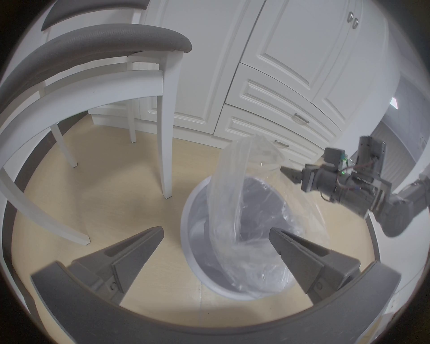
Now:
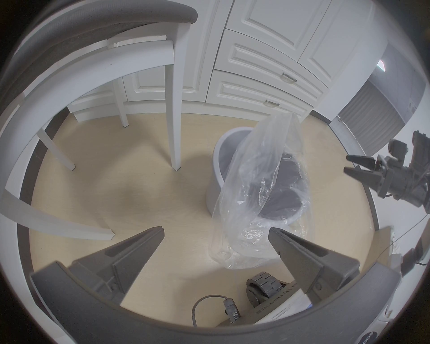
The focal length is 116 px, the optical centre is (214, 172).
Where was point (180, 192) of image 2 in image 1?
[164, 222]
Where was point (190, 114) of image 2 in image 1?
[196, 143]
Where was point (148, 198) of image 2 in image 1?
[131, 218]
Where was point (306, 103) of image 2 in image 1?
[317, 146]
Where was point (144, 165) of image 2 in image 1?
[137, 185]
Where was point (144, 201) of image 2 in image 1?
[126, 221]
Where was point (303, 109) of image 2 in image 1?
[313, 153]
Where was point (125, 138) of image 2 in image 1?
[129, 153]
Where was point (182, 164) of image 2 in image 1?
[174, 193]
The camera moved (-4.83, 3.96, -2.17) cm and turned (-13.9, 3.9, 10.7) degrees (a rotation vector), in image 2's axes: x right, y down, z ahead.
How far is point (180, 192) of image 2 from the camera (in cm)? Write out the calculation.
Match in image 1: (164, 222)
Lens distortion: too large to triangulate
Depth ≈ 39.6 cm
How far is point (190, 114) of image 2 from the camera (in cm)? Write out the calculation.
Match in image 1: (196, 143)
Lens distortion: too large to triangulate
Depth ≈ 61.2 cm
